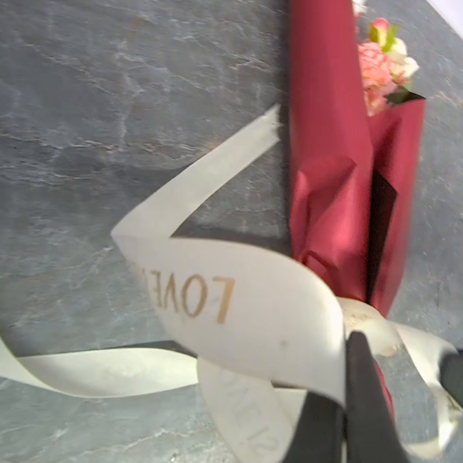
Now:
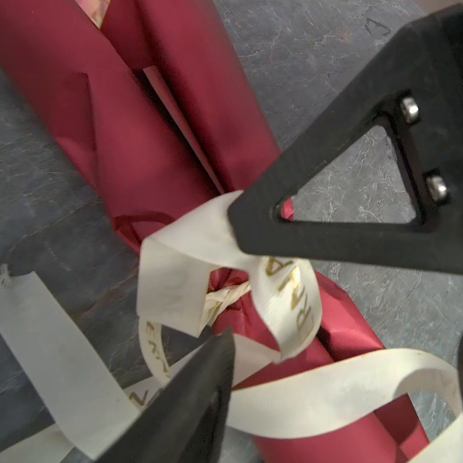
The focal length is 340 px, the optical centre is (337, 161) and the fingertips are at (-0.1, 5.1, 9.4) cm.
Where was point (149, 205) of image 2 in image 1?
[334, 259]
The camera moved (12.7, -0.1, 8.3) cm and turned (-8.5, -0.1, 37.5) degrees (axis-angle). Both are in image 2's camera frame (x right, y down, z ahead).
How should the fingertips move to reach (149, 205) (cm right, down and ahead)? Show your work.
Match in image 1: (334, 259)
Lens distortion: small
Without the rotation = (334, 259) rotated by (8.5, 0.1, -37.5) degrees = (378, 192)
Parallax in x = 378 - 149 = 229 px
Pixels from centre = 378 - 337 = 41 px
Depth = (focal length × move right - pixels from centre × move ahead) / parallax = (340 × 12.7 - 41 × 8.3) / 229 = (4318 - 340.3) / 229 = 3977.7 / 229 = 17.4 cm
Right of the camera ≈ -9.7 cm
Down from the camera ≈ 2.1 cm
From the fingertips = (right, down, depth) - fingertips = (-9.7, 2.1, 17.4) - (-0.1, 5.1, 9.4) = (-9.6, -3.0, 8.0) cm
Would closing now pinch that exact spot? no
